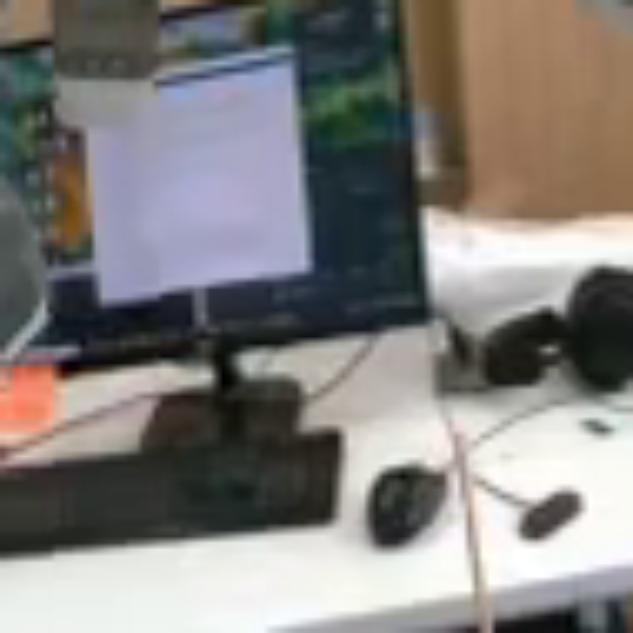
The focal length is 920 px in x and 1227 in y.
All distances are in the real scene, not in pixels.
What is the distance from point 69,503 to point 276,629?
12.63 inches

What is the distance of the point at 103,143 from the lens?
3.655 feet

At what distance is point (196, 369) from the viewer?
130.9cm

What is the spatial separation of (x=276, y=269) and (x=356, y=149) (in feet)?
0.475

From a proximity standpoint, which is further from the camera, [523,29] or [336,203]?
[523,29]

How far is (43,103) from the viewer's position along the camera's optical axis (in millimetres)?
1120

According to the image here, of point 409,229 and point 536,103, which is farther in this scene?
point 536,103

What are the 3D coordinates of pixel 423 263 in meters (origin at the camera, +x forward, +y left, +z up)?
(1.083, -0.124, 0.049)

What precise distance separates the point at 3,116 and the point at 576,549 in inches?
30.46

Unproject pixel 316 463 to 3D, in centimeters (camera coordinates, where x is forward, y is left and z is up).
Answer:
(99.2, 0.1, -11.6)

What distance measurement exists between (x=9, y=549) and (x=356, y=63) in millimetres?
562

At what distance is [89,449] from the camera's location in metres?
1.148

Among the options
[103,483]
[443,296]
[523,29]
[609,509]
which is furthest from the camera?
[523,29]

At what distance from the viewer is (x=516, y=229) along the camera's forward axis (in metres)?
1.203

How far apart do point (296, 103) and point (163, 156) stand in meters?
0.171

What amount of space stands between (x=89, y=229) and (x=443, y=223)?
0.446m

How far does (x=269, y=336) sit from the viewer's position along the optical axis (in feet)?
3.641

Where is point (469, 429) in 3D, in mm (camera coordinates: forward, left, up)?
(1048, -171, -94)

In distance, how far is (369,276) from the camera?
1.091 metres

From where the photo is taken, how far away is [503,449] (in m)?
0.996

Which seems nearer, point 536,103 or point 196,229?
point 196,229

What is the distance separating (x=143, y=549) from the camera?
92.8 centimetres

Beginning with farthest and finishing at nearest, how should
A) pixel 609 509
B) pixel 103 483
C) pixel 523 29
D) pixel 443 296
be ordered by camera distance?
pixel 523 29 → pixel 443 296 → pixel 103 483 → pixel 609 509
